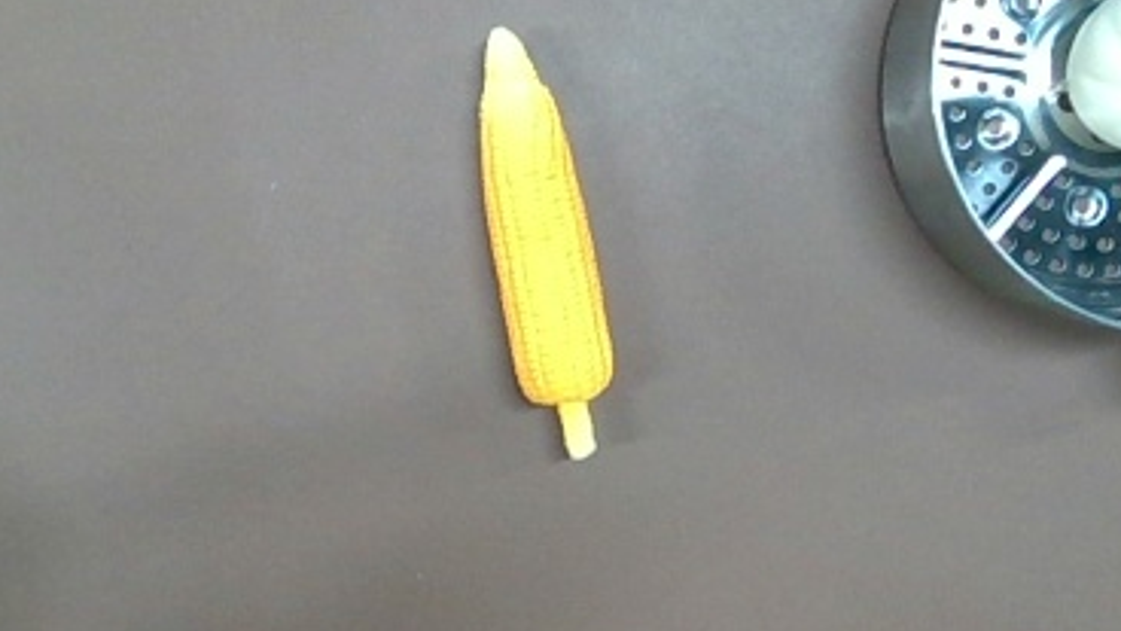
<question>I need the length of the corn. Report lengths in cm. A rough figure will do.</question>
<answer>Probably 21 centimeters.</answer>
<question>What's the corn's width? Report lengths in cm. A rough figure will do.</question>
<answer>Around 4 centimeters across.</answer>
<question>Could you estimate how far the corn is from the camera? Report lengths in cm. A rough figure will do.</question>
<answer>56 centimeters from the camera.</answer>
